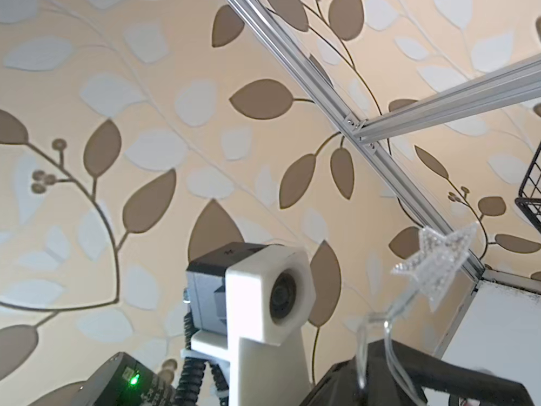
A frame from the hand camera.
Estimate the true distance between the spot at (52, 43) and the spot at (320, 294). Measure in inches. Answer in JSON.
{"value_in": 23.0}
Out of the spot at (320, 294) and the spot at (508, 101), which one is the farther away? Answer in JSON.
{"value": "spot at (320, 294)"}
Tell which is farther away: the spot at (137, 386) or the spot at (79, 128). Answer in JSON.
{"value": "spot at (79, 128)"}
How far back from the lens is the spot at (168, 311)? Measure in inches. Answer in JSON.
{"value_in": 26.2}
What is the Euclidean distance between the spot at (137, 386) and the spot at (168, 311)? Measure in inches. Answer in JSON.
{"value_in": 16.9}
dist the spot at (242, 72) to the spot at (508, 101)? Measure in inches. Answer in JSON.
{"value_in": 18.3}
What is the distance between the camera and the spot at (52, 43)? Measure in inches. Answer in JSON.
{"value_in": 24.8}
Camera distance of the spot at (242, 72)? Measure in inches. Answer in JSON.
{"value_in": 26.9}
